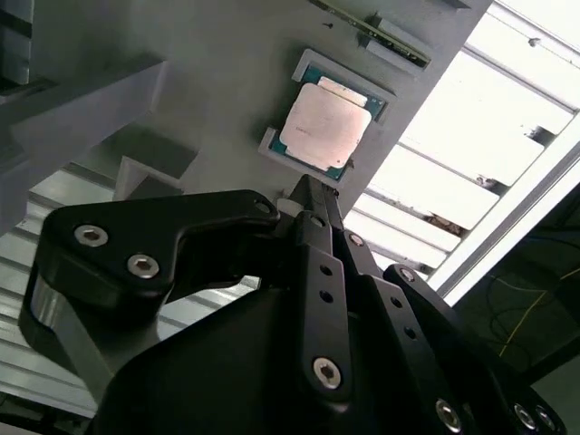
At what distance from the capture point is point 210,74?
20.6 centimetres

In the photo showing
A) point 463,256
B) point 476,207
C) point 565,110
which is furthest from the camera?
point 463,256

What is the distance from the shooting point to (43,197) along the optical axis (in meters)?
0.27

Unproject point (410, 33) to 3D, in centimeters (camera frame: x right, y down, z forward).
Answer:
(6.4, -9.5, 18.7)

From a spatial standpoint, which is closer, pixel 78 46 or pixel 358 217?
pixel 78 46

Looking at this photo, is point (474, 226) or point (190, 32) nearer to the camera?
point (190, 32)

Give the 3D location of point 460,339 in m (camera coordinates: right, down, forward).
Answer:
(0.047, 0.034, 0.096)

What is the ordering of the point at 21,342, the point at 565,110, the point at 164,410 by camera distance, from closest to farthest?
the point at 164,410 < the point at 565,110 < the point at 21,342

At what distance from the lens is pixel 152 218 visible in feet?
0.28

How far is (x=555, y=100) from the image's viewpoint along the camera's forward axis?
208 millimetres

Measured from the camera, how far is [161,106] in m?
0.22

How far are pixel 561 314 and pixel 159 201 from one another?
1682 mm

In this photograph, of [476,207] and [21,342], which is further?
[21,342]

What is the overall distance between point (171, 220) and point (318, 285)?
0.04 meters

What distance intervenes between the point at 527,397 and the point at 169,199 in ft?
0.33

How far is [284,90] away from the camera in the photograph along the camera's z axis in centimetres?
20.8

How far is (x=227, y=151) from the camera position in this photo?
9.06 inches

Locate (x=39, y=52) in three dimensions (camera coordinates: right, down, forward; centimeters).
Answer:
(-14.6, -9.5, 20.8)

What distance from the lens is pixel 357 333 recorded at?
8.8 centimetres

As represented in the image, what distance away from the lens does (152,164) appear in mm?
201

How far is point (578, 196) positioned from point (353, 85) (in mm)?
1168

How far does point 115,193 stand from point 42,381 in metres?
0.33

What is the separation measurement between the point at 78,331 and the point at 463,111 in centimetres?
22.2
